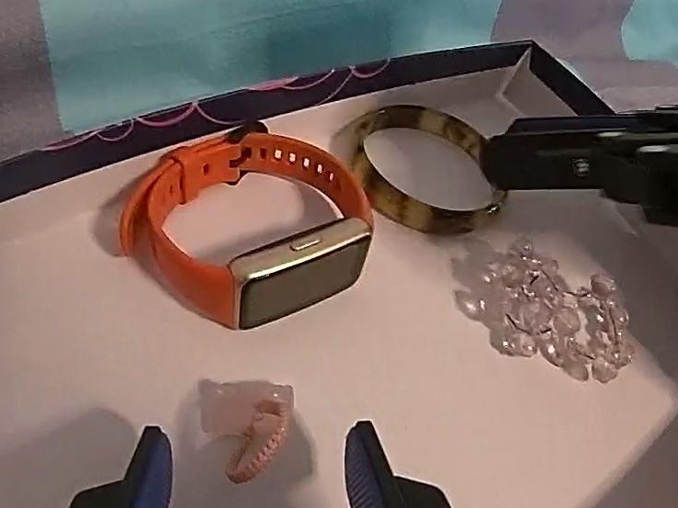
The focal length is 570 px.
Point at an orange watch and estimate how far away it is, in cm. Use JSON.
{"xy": [309, 265], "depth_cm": 14.7}
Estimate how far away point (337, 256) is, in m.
0.15
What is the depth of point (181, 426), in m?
0.14
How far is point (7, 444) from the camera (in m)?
0.13
